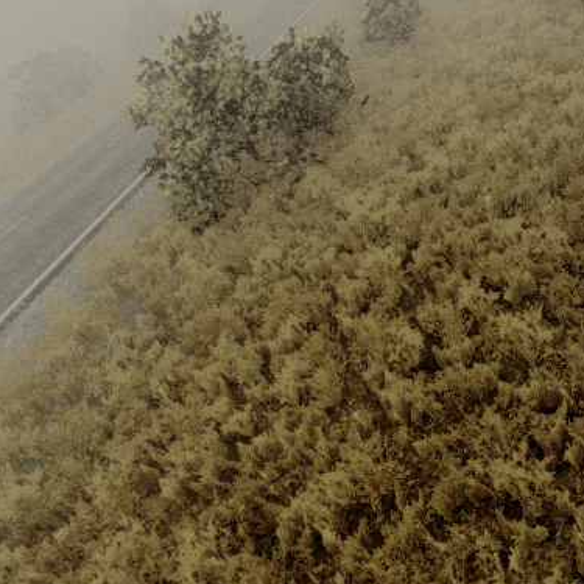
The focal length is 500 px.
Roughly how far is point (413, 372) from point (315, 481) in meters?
1.42

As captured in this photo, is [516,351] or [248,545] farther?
[516,351]

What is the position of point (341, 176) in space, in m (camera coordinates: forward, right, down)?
(9.35, 0.99, -2.25)

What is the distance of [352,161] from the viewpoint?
29.6ft

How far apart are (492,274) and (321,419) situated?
8.68 feet

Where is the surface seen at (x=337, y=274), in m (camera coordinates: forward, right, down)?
(7.49, 0.71, -0.30)

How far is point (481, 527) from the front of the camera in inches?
175

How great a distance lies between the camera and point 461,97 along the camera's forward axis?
9991 mm

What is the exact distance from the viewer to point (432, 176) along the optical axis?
7.89 metres

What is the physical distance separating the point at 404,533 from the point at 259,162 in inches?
314

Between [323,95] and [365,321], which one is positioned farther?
[323,95]

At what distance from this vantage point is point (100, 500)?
5.81 metres

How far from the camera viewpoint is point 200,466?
237 inches

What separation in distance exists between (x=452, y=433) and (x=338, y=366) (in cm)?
165

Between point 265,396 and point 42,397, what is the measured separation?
3.89 metres

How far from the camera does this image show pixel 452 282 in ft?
20.1

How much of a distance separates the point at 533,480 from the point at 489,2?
14260mm

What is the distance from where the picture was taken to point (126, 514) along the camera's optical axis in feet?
19.5

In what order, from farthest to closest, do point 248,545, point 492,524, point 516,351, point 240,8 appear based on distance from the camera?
point 240,8 > point 516,351 > point 248,545 > point 492,524

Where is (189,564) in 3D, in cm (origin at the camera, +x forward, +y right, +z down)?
(475, -82, 222)

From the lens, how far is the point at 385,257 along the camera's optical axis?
260 inches

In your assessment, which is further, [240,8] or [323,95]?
[240,8]

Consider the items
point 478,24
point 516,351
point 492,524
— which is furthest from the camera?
point 478,24
